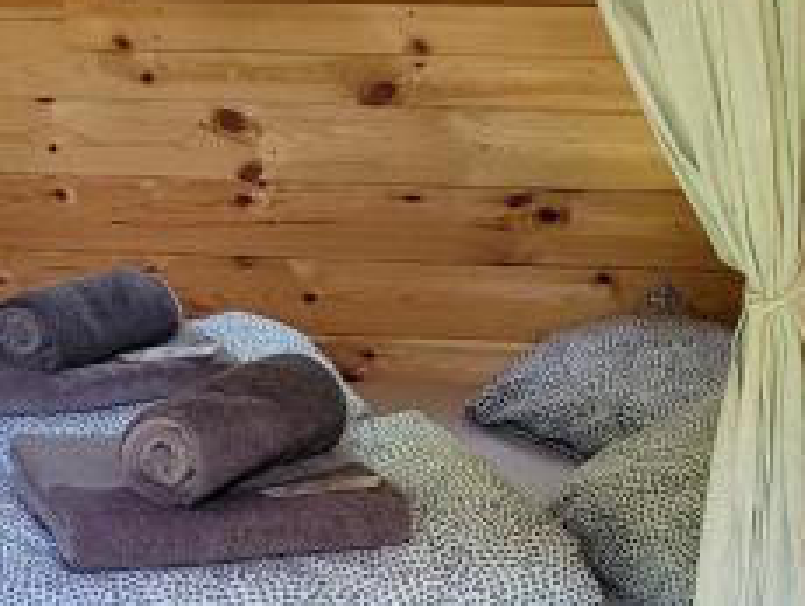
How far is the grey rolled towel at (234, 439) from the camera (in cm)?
156.2
